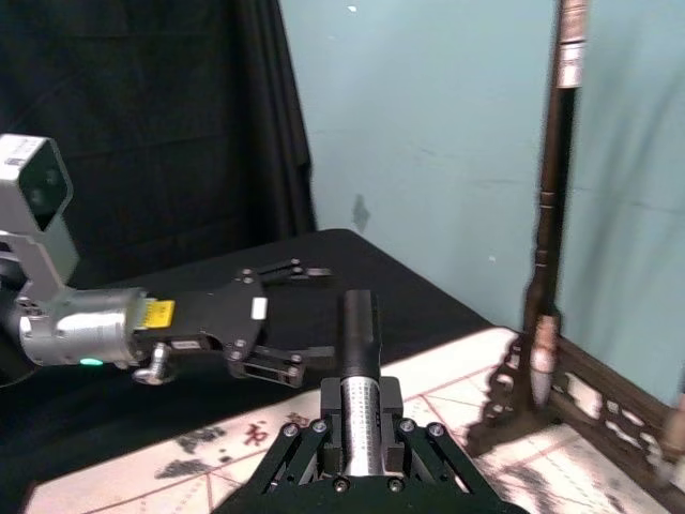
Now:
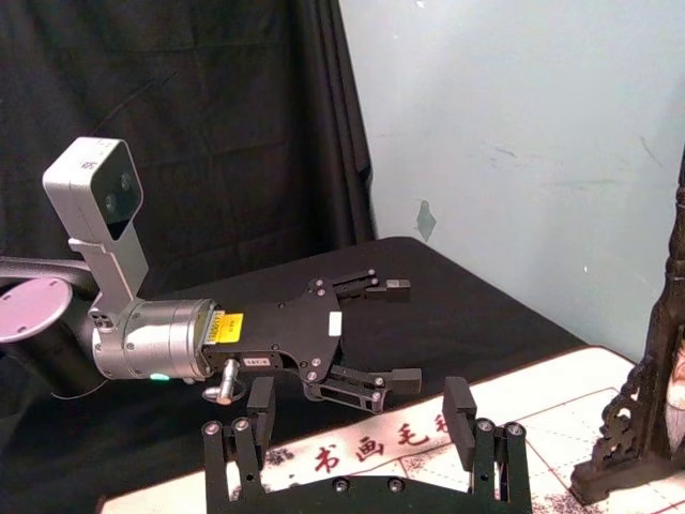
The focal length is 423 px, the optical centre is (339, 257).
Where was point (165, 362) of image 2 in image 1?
[96, 347]
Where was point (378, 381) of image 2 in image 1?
[295, 358]
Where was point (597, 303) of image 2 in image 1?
[501, 289]
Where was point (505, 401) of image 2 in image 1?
[420, 376]
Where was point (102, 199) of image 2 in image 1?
[28, 193]
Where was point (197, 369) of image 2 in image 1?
[128, 353]
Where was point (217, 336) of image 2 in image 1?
[148, 322]
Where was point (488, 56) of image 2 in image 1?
[411, 63]
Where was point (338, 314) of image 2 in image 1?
[262, 299]
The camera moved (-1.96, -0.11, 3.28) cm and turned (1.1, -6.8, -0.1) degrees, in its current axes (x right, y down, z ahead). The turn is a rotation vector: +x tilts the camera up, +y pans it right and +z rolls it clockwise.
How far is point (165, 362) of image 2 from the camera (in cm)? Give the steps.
In image 1: (96, 347)
Lens distortion: small
Without the rotation = (96, 347) rotated by (-1.1, 6.8, 0.1) degrees = (158, 350)
Parallax in y = 350 − 362 = -12 px
Pixels from centre = 350 − 257 = 93 px
Depth = (focal length × move down − pixels from centre × move ahead) / parallax = (423 × (-0.11) − 93 × 3.28) / (-12) = (-46.53 − 305.04) / (-12) = -351.57 / (-12) = 29.3 cm
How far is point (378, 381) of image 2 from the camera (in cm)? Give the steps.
In image 1: (295, 358)
Lens distortion: small
Without the rotation = (295, 358) rotated by (-1.1, 6.8, 0.1) degrees = (345, 366)
Parallax in x = 345 − 378 = -33 px
Pixels from centre = 345 − 339 = 6 px
Depth = (focal length × move right − pixels from centre × move ahead) / parallax = (423 × (-1.96) − 6 × 3.28) / (-33) = (-829.08 − 19.68) / (-33) = -848.76 / (-33) = 25.7 cm
